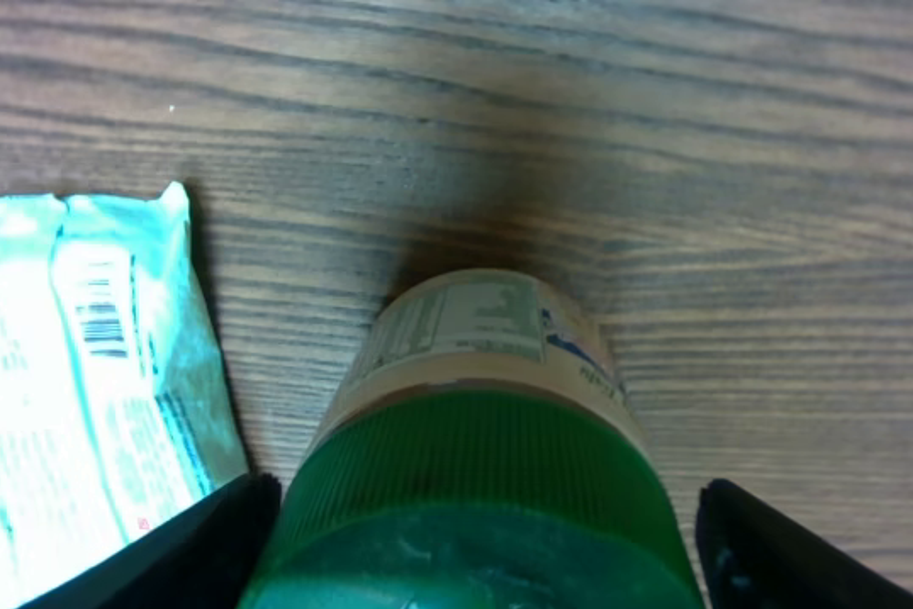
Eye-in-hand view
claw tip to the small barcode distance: 10.2 cm.
